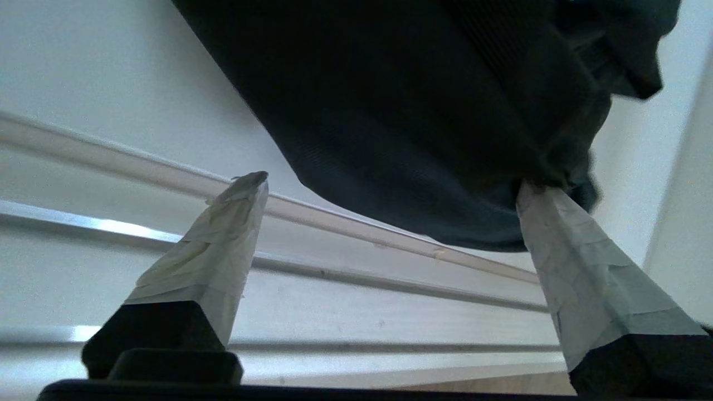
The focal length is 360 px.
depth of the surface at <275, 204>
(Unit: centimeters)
15.4 centimetres
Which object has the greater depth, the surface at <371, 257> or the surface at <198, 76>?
the surface at <371, 257>
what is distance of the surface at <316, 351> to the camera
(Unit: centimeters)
18.0 centimetres
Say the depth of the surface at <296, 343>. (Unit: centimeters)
17.2 centimetres
